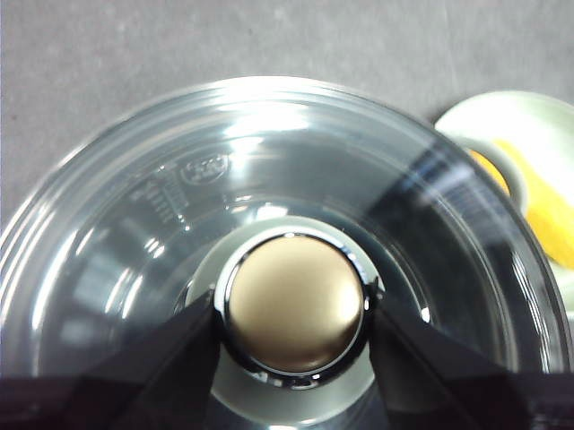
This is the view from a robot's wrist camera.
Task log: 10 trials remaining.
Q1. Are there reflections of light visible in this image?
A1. Yes, several bright reflections are visible on the shiny, transparent surface.

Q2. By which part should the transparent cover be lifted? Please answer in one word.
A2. Knob

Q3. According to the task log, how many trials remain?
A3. 10 trials

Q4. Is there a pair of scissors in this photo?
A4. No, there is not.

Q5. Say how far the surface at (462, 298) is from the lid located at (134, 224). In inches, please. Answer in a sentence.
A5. Measured point to point, the surface at (462, 298) and the lid located at (134, 224) are 5.8 in apart.

